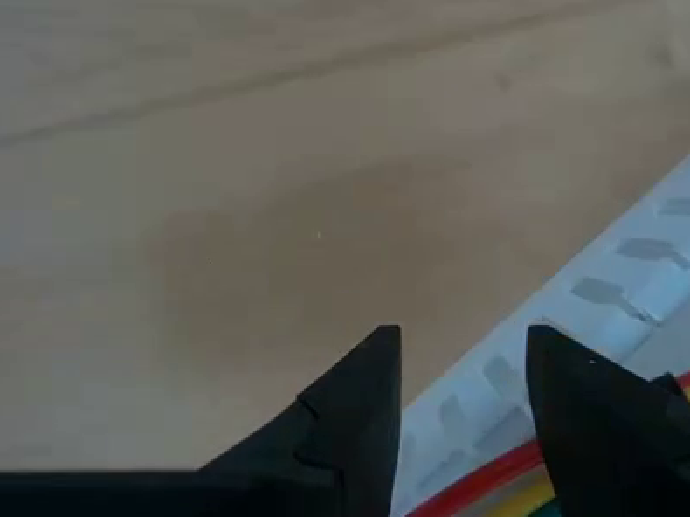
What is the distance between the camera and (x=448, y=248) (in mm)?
145

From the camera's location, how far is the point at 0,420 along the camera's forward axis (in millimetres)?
153

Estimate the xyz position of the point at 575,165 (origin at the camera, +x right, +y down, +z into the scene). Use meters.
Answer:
(0.060, -0.024, 0.141)

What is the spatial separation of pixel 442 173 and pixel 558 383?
71mm

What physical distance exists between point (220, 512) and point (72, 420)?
0.13 meters

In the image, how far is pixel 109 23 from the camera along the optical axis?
0.14 metres

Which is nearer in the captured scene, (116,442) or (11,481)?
(11,481)

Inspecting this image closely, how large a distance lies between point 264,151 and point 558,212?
3.02 inches

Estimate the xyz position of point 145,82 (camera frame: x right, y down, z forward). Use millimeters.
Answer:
(-47, -42, 141)

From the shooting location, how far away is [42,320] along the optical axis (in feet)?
0.49

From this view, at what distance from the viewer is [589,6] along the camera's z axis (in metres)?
0.14

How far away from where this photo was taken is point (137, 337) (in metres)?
0.15

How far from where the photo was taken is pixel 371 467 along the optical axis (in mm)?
72

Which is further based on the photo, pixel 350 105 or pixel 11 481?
pixel 350 105

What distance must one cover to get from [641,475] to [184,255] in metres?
0.12

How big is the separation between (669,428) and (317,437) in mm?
41

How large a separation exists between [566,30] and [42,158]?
0.433 ft

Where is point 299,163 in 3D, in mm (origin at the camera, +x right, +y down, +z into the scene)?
(-11, -24, 142)

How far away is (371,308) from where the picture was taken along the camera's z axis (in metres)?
0.15

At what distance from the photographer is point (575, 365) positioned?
0.08m
